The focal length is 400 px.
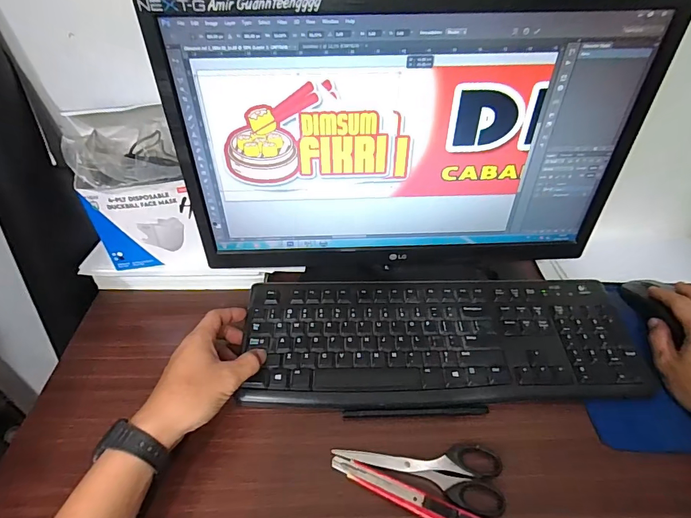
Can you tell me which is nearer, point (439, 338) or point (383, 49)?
point (383, 49)

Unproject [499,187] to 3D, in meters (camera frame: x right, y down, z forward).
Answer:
(0.160, -0.074, 0.411)

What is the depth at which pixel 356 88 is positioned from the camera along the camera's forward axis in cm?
34.1

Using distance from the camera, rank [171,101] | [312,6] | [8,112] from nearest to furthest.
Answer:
[312,6] < [171,101] < [8,112]

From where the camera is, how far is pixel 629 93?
352 millimetres

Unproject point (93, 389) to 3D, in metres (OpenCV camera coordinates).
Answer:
(-0.270, 0.140, 0.428)

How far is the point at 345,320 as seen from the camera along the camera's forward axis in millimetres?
466

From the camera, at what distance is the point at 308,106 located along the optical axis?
0.35 m

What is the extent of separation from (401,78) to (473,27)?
2.61 inches

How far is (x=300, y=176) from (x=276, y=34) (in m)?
0.13

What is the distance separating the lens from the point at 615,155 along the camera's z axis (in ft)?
1.28

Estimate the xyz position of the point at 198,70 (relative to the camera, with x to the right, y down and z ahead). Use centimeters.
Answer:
(-12.3, -15.8, 32.7)

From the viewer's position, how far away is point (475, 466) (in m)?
0.37

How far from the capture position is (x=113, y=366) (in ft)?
1.50

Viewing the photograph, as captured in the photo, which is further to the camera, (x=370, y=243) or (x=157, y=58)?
(x=370, y=243)

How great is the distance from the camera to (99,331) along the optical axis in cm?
48.5

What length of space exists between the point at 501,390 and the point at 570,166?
0.24 meters

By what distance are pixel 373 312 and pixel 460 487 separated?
0.630ft

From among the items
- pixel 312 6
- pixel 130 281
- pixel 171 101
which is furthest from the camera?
pixel 130 281

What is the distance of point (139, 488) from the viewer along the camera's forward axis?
31.2 cm

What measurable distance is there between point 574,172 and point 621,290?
0.712 ft

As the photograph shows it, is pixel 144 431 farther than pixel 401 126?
No

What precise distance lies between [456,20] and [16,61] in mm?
450
